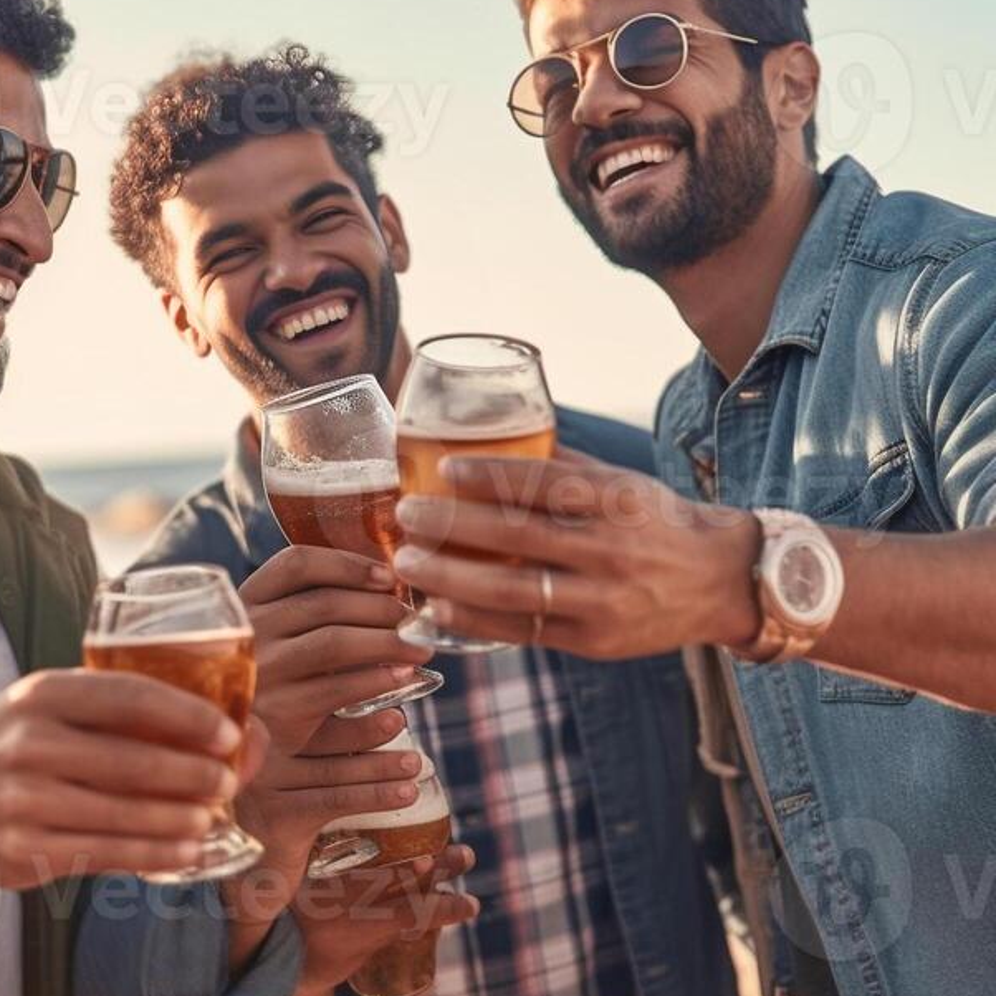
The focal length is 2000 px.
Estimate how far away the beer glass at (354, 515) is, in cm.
106.5
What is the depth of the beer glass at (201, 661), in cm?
83.9
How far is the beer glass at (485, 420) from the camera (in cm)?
87.5
